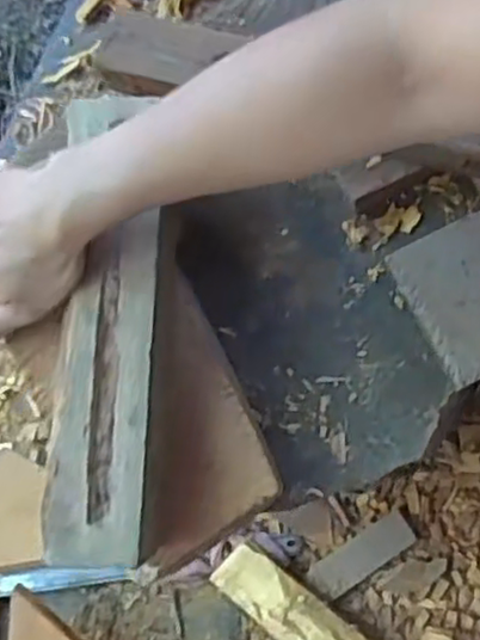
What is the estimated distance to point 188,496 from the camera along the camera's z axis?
0.496 m

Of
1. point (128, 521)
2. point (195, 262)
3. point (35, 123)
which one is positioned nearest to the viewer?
point (128, 521)

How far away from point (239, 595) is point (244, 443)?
260 millimetres

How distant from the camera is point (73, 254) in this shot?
0.467 meters

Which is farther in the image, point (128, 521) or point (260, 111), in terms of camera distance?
point (128, 521)

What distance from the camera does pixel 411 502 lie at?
2.310ft

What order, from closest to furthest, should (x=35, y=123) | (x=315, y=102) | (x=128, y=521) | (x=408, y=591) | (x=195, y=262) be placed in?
(x=315, y=102)
(x=128, y=521)
(x=195, y=262)
(x=408, y=591)
(x=35, y=123)

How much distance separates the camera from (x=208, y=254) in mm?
587

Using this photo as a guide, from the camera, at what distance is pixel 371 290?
22.26 inches

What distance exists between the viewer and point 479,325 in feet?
1.674

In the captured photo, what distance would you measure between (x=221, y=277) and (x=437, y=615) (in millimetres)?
354

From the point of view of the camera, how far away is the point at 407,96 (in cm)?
31.8

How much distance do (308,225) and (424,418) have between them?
16.3 centimetres

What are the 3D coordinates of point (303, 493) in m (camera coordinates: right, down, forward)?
(0.046, 0.117, 0.547)

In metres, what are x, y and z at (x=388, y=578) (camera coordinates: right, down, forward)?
(0.131, 0.223, 0.688)

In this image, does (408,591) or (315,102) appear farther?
(408,591)

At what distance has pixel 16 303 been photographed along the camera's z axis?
48.8 cm

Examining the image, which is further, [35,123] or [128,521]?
[35,123]

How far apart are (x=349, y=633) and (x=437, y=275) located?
332 millimetres

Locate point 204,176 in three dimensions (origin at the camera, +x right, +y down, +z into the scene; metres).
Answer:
(-0.016, -0.071, 0.392)

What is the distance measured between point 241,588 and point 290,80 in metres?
0.495

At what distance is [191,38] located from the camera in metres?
0.533

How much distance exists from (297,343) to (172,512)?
0.483 ft
